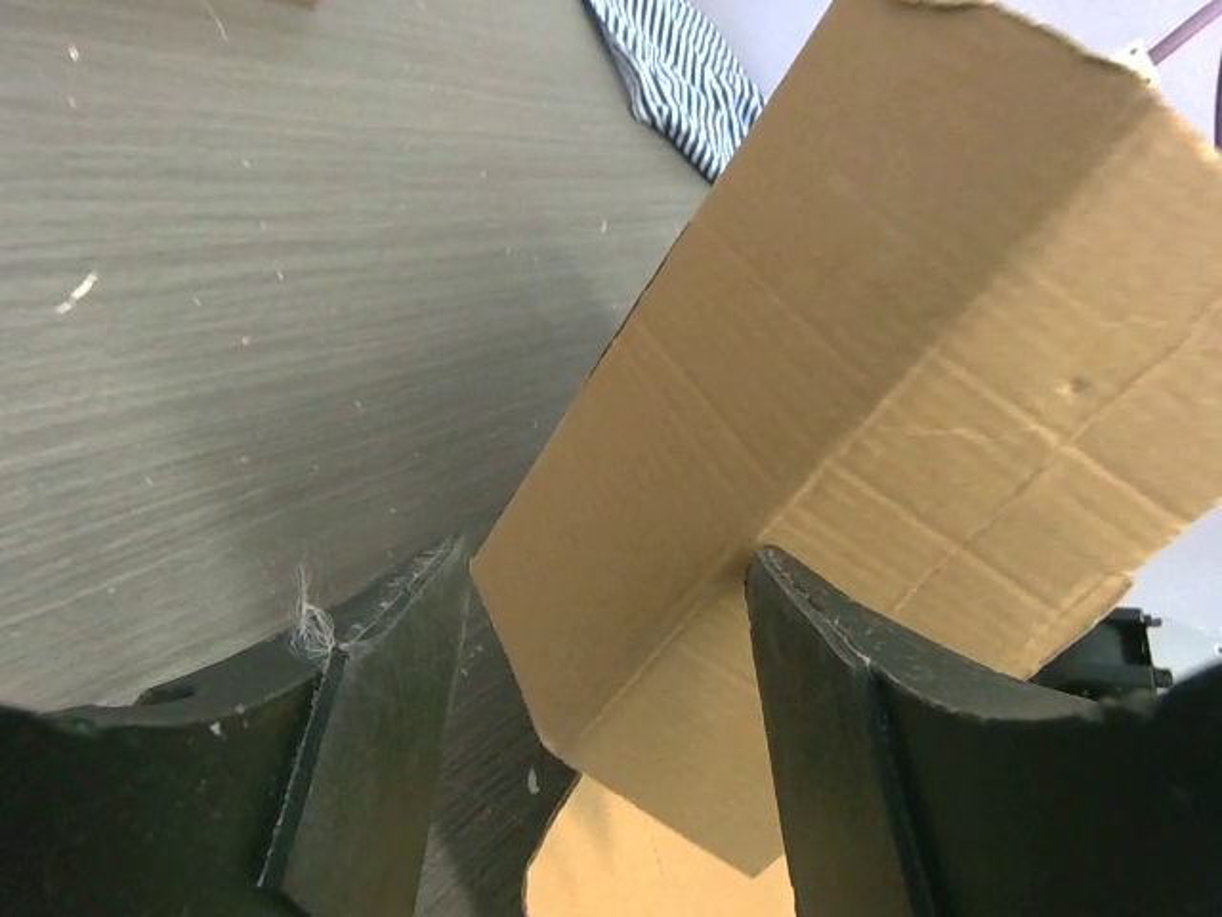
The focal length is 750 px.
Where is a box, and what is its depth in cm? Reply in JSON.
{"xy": [919, 362], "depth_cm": 13.5}
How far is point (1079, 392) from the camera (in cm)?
13.6
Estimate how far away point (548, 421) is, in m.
0.424
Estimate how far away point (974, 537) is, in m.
0.150
